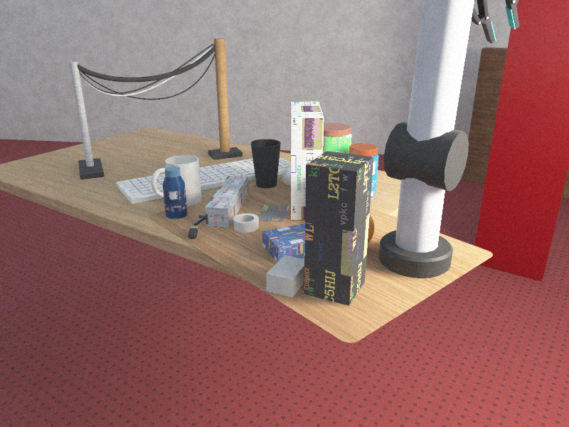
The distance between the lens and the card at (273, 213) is 102.1 cm.
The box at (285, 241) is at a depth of 83.4 cm.
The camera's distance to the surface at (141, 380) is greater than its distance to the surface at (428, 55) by 82.1 cm.
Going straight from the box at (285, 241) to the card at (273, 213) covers 19.4 cm.
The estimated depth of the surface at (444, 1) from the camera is 65.5 cm.
